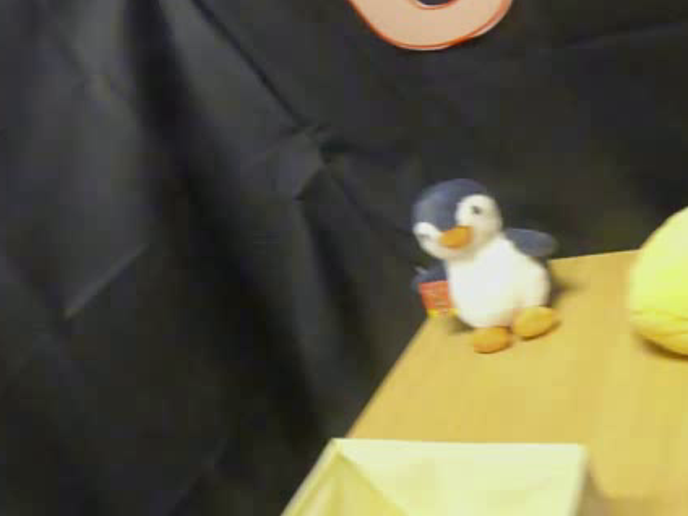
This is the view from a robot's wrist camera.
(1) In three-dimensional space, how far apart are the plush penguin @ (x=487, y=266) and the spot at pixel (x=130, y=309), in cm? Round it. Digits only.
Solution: 61
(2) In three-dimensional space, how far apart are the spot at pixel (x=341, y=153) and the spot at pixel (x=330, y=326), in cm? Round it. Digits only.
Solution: 39
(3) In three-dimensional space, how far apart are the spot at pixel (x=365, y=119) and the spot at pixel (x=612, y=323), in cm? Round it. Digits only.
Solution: 61
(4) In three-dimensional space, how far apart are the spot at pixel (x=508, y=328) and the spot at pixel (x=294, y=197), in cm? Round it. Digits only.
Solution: 55
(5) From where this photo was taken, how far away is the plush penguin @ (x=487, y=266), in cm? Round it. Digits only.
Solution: 59
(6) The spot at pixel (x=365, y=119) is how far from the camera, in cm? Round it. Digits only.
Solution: 93
